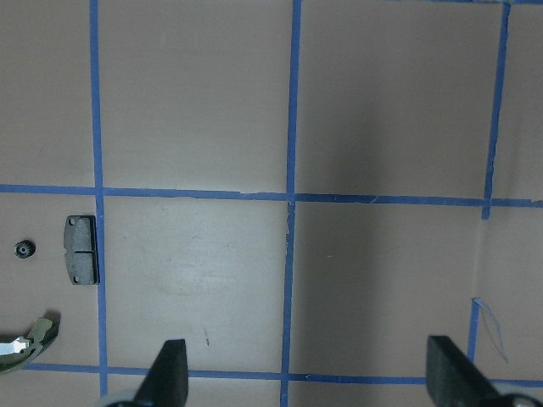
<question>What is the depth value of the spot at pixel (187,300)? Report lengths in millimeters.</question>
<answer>508</answer>
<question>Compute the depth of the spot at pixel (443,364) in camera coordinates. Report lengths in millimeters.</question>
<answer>131</answer>
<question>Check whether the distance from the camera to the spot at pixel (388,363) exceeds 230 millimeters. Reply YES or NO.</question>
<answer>YES</answer>
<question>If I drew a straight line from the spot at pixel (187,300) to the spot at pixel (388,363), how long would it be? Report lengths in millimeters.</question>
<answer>276</answer>
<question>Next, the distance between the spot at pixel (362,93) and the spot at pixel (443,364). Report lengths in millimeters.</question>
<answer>391</answer>
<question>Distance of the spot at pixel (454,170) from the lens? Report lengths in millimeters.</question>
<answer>482</answer>
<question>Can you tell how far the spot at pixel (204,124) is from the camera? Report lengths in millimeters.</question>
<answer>479</answer>
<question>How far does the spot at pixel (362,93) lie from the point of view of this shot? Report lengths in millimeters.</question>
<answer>471</answer>
